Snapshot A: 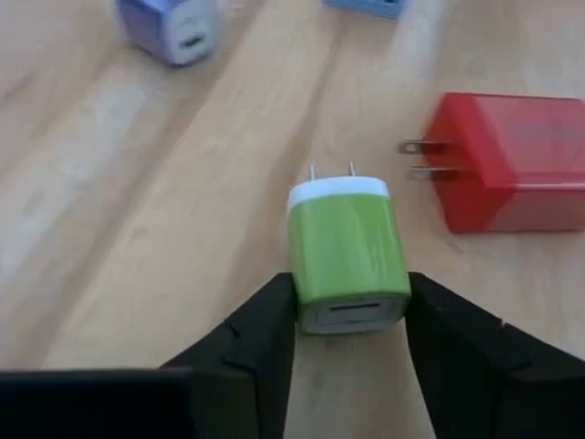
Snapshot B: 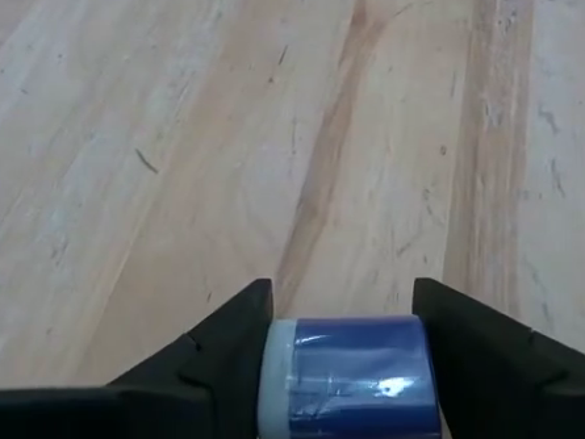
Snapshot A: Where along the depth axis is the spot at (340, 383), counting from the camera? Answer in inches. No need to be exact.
4
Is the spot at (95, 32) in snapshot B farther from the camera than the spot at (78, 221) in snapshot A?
Yes
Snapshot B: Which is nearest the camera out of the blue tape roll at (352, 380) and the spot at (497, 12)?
blue tape roll at (352, 380)
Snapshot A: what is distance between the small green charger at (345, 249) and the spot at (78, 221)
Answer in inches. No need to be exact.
3
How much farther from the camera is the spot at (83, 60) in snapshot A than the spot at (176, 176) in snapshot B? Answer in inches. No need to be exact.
1
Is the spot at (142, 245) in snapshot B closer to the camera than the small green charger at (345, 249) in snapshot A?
No
